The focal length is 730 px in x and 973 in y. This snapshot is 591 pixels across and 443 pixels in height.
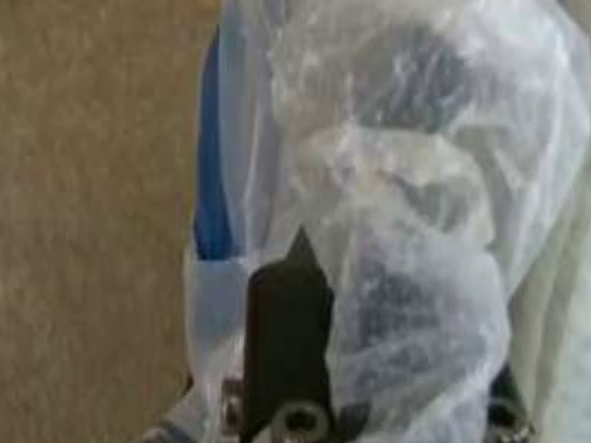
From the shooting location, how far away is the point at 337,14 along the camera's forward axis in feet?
0.360

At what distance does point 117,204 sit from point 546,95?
0.351 meters

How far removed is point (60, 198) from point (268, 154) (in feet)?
1.026

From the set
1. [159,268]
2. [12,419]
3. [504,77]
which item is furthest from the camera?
[159,268]

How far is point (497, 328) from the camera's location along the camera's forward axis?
0.330 ft

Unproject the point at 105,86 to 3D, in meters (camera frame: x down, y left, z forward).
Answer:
(-0.060, 0.113, 0.436)

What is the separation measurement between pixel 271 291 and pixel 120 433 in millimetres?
312

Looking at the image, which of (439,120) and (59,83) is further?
(59,83)

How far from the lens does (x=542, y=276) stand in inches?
4.66

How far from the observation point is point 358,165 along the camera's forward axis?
0.103 metres

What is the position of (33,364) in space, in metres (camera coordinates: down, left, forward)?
(0.058, 0.142, 0.390)

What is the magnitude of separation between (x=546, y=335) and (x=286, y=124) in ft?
0.164

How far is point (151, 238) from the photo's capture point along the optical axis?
16.75 inches

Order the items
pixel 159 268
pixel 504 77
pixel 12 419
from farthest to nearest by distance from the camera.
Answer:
pixel 159 268
pixel 12 419
pixel 504 77

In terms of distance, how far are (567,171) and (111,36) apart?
1.242 feet

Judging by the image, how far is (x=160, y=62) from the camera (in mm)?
450

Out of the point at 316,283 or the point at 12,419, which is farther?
the point at 12,419

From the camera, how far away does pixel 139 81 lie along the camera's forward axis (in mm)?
444

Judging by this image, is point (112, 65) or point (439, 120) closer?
point (439, 120)

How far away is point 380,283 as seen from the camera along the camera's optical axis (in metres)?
0.100

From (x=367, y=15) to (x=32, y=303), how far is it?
1.095 ft

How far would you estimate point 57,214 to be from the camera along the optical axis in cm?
41.1

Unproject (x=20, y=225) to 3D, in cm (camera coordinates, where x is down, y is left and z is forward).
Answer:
(0.2, 15.3, 40.4)
